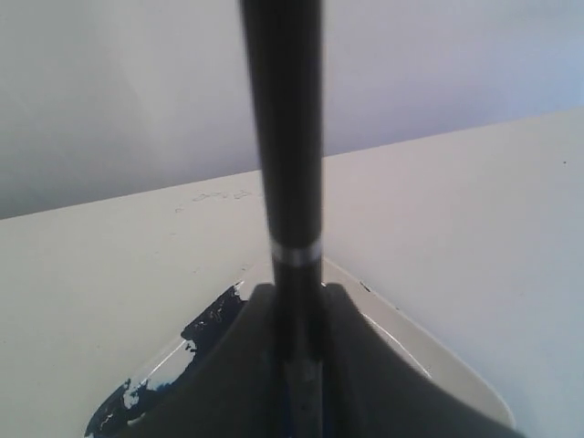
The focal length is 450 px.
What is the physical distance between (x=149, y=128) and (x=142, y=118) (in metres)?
0.016

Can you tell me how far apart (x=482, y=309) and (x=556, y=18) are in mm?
296

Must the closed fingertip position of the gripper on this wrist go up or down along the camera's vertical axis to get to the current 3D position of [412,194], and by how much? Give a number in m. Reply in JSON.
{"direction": "up", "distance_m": 0.039}

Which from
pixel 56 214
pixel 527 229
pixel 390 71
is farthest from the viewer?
pixel 56 214

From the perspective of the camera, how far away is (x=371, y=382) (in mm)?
73

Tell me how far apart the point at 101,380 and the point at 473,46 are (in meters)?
0.473

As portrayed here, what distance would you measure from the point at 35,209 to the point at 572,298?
69.4 centimetres

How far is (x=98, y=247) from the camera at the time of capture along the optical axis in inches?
19.78

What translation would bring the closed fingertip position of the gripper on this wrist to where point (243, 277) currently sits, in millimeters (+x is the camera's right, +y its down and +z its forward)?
(-45, 36, 284)

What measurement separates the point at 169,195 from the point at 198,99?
0.385 feet

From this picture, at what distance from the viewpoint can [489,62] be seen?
47.5cm

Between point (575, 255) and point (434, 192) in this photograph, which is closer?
point (575, 255)

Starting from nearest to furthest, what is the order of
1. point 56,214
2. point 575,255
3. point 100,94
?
1. point 575,255
2. point 100,94
3. point 56,214

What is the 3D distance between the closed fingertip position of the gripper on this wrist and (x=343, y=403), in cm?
4.4

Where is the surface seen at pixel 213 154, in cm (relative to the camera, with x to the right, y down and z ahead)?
(-10.1, -6.0, 59.1)

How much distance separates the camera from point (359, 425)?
61 mm

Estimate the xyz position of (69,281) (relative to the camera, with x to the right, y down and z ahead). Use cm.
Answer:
(-23.4, 8.6, 47.9)

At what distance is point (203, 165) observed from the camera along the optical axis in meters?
0.605

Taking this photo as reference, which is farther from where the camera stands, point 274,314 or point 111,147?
point 111,147

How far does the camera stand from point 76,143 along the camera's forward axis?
588mm

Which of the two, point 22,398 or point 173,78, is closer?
point 22,398

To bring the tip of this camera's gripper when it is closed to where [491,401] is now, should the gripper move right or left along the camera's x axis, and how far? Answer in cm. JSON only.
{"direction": "right", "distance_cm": 12.4}

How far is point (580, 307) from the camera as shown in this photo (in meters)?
0.328

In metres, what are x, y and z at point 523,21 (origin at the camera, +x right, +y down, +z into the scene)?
(0.226, -0.173, 0.441)

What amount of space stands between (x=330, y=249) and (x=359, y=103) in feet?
0.635

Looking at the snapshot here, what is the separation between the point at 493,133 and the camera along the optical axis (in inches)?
18.09

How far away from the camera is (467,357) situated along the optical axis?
32.5cm
